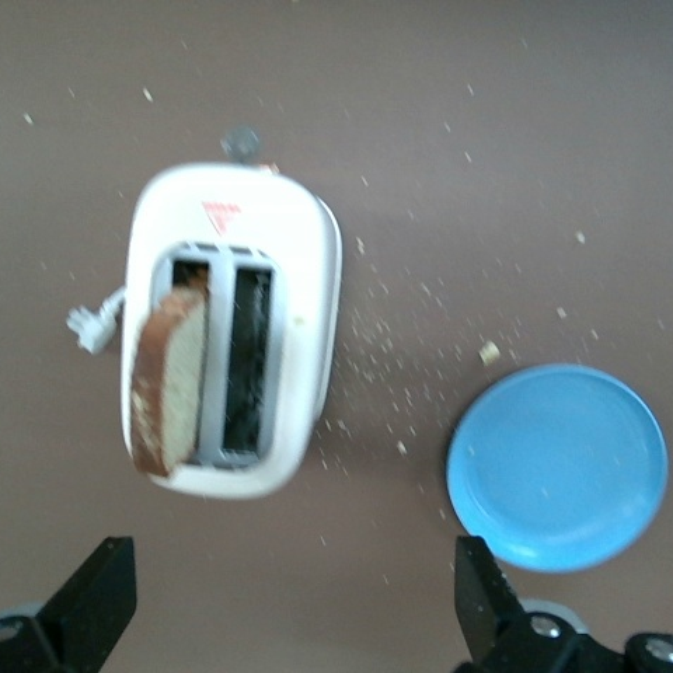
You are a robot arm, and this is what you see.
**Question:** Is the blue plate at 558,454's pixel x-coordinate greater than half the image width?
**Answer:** yes

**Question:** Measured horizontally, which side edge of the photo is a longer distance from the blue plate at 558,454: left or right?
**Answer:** left

